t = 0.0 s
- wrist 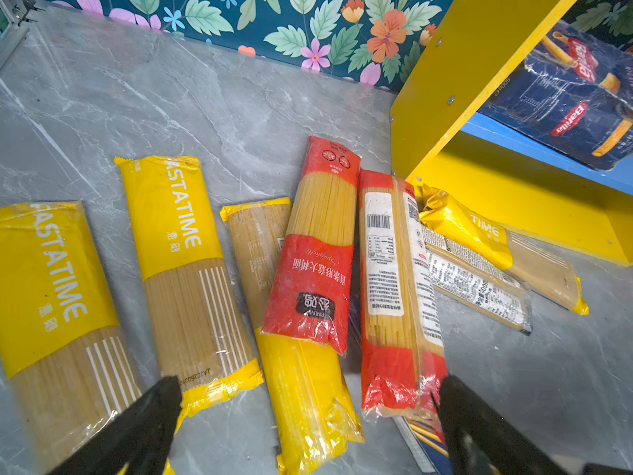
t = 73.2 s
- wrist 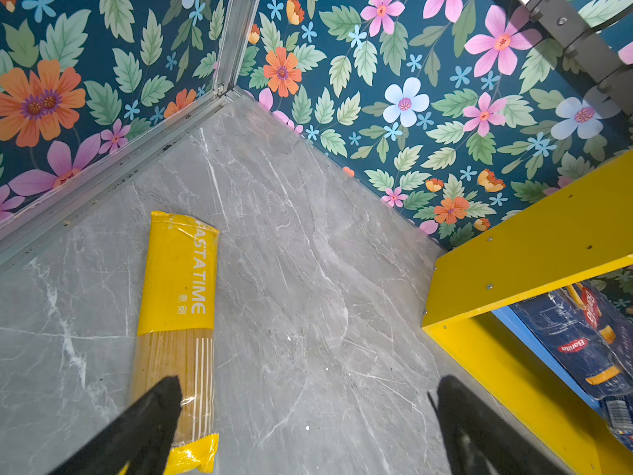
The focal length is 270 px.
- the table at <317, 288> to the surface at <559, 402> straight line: 0.632 meters
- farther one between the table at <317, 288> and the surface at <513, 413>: The surface at <513, 413>
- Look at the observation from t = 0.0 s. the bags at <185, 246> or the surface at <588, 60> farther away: The surface at <588, 60>
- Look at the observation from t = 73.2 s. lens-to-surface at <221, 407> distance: 0.300 meters
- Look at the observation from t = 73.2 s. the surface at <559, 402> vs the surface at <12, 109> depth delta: 0.339 meters
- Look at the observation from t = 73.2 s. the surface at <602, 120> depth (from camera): 0.468 meters
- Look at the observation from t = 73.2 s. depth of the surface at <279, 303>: 0.395 meters
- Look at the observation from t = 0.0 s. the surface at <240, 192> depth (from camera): 0.355 meters
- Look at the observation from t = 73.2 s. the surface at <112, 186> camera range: 0.363 meters
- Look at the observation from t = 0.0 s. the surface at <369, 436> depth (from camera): 0.274 meters
